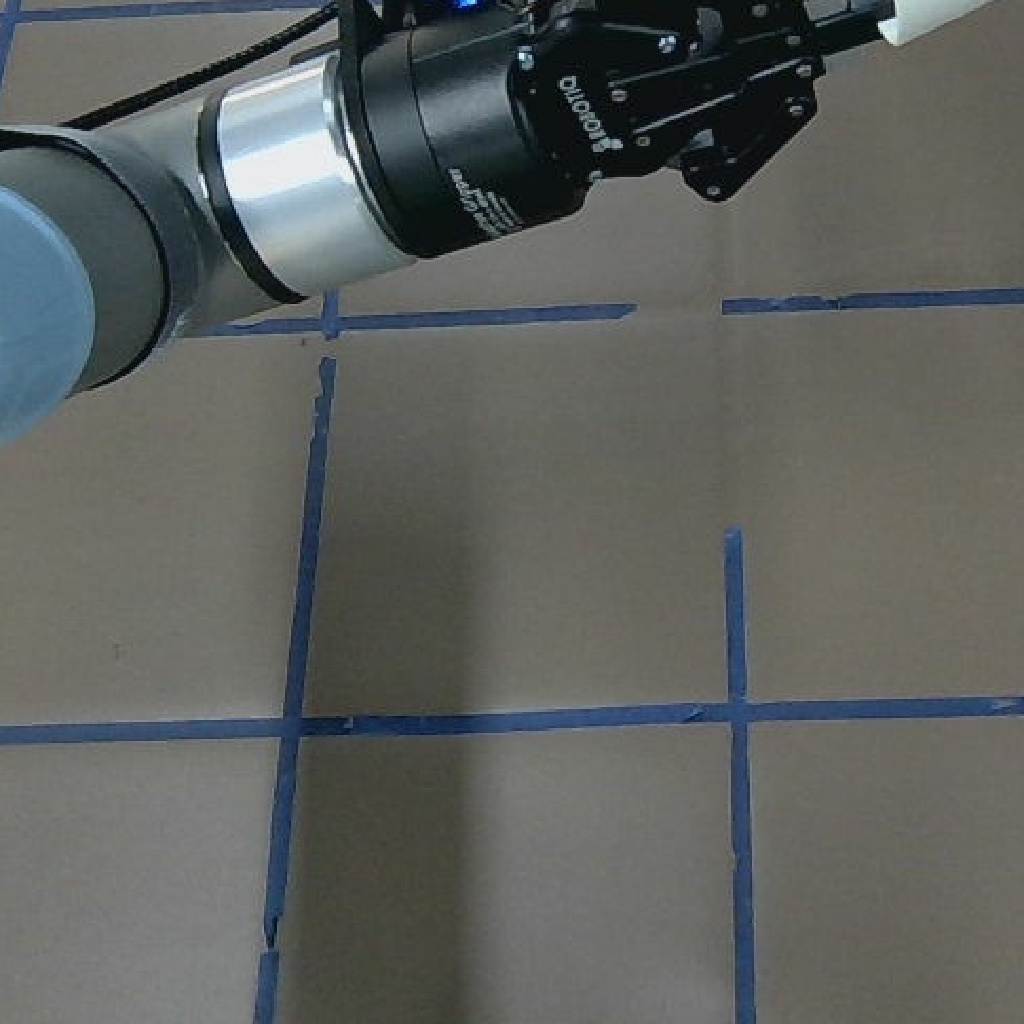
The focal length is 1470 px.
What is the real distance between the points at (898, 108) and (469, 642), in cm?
42.2
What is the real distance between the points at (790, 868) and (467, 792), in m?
0.17
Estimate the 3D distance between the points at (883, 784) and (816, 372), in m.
0.23
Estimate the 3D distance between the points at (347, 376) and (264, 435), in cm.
5.8
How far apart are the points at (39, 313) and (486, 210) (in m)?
0.14
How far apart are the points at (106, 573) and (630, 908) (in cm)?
34.9
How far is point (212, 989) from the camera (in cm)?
74.2
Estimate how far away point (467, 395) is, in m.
0.87
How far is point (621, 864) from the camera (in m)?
0.76
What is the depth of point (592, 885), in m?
0.75
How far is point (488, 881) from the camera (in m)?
0.75
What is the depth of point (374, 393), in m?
0.87
